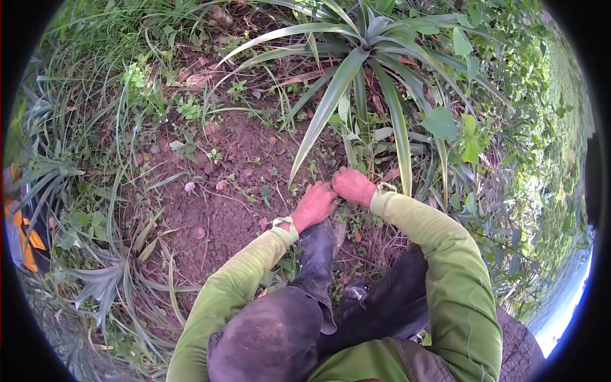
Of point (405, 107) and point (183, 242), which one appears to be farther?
point (405, 107)

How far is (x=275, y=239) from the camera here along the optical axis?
417mm

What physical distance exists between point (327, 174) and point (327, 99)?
31.3 centimetres

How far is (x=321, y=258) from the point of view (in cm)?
50.1

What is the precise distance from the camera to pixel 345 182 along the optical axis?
504 millimetres

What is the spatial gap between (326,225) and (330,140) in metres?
0.29

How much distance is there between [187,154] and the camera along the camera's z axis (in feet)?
1.55

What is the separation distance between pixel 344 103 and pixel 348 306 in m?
0.61

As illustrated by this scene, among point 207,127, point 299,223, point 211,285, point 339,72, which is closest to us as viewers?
point 211,285

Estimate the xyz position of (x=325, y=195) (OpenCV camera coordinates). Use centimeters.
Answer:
(5.8, 3.3, 49.3)

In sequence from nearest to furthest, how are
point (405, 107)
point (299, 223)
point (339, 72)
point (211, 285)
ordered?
point (211, 285) → point (339, 72) → point (299, 223) → point (405, 107)

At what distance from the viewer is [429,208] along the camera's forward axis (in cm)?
32.5

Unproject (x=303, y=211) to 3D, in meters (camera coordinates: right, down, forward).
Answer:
(0.001, 0.073, 0.475)

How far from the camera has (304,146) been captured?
0.34m

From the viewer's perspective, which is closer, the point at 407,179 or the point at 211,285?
the point at 211,285

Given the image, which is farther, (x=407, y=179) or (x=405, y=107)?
(x=405, y=107)

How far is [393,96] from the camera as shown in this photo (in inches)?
18.89

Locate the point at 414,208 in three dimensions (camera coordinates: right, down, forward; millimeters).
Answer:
(226, 52, 345)

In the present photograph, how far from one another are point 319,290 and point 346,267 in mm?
210

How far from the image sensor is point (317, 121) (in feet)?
1.11

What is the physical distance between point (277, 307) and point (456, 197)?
668 millimetres

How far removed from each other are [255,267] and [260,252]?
0.04 meters

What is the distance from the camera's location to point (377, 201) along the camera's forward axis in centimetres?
42.0
